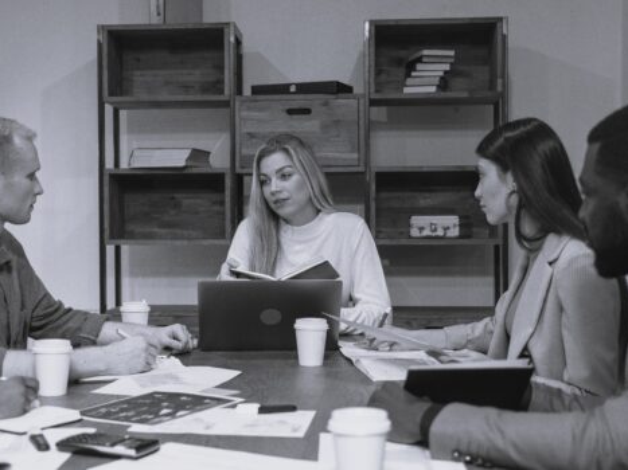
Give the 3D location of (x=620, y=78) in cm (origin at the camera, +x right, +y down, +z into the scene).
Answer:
(131, -67, 396)

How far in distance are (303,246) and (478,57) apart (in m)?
1.38

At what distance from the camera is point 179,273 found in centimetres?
408

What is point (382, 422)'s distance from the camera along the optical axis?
0.99 metres

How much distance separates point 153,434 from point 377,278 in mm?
1603

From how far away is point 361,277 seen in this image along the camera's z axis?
2.85m

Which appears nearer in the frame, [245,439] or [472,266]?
[245,439]

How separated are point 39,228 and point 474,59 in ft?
6.85

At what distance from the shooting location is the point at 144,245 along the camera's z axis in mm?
3909

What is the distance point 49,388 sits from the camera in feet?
5.24

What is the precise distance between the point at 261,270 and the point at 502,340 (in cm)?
118

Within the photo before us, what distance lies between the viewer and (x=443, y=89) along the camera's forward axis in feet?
12.3

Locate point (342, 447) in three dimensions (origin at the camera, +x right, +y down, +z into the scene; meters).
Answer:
(0.03, 0.23, 0.99)

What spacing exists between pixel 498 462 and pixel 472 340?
113cm

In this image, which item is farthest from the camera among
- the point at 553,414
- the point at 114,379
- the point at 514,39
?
the point at 514,39

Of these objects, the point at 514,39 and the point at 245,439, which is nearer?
the point at 245,439

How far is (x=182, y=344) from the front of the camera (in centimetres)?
208

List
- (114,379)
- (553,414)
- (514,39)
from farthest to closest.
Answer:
(514,39), (114,379), (553,414)

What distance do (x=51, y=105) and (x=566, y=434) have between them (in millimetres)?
3454

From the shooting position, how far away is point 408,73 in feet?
12.3

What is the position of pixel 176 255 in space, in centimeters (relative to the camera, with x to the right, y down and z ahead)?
(-62, 9, 408)

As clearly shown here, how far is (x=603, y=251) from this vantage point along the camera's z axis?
4.25 ft
